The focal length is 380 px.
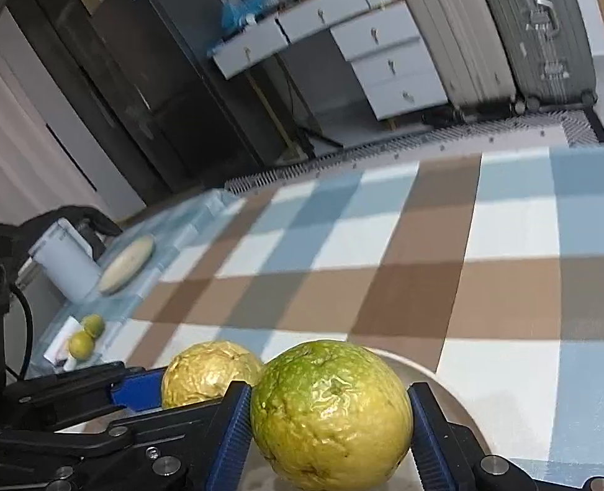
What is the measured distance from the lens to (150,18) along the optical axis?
1.636 m

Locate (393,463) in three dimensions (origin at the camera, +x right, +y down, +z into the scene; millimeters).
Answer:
(25, 60, 90)

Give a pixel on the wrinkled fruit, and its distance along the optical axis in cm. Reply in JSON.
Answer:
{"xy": [212, 373], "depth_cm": 14.9}

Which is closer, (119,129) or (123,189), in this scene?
(119,129)

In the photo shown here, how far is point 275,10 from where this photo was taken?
61.57 inches

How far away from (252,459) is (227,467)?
13.4 centimetres

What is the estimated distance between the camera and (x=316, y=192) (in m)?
0.438

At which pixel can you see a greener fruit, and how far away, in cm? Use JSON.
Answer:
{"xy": [331, 417], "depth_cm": 8.8}

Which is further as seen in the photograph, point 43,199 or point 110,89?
point 43,199

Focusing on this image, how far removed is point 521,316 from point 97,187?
3480 mm

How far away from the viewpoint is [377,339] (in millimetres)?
225

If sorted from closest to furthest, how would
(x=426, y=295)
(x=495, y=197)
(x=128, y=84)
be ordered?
(x=426, y=295) → (x=495, y=197) → (x=128, y=84)

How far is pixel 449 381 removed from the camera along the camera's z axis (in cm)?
17.7

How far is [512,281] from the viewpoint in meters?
0.204

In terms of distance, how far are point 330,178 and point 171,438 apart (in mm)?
378

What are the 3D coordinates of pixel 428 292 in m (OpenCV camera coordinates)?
(0.081, 0.029, 0.234)

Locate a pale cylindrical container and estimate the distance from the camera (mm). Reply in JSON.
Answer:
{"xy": [66, 259], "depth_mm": 965}

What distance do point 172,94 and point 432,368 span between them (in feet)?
7.144

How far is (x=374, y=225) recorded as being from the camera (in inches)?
12.84

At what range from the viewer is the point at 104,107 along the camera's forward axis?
232.6 centimetres
